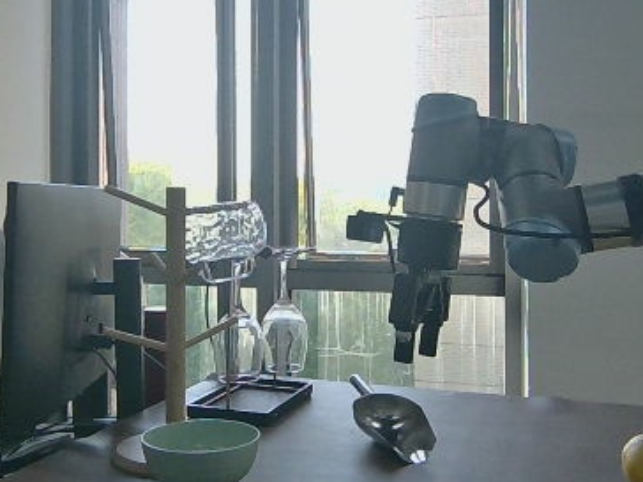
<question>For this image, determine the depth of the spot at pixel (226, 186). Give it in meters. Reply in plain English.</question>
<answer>Along the camera's viewing axis, the spot at pixel (226, 186) is 1.55 m out.</answer>
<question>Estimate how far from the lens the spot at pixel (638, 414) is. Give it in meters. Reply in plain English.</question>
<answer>The distance between the lens and the spot at pixel (638, 414) is 1.28 m.</answer>
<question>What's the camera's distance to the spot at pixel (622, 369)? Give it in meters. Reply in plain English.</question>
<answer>Looking through the camera, the spot at pixel (622, 369) is about 2.45 m away.</answer>
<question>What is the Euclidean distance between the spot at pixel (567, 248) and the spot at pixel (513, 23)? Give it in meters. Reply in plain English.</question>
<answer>The actual distance between the spot at pixel (567, 248) and the spot at pixel (513, 23) is close to 2.08 m.</answer>
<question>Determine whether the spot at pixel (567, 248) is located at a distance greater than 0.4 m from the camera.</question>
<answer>Yes.</answer>
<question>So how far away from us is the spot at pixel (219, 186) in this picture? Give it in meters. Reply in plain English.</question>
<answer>From where the picture was taken, the spot at pixel (219, 186) is about 1.54 m away.</answer>
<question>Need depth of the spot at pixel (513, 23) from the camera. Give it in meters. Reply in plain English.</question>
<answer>In this image, the depth of the spot at pixel (513, 23) is roughly 2.79 m.</answer>
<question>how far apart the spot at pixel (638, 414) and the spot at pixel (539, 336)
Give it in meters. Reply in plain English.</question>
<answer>The 3D distance between the spot at pixel (638, 414) and the spot at pixel (539, 336) comes to 1.24 m.</answer>
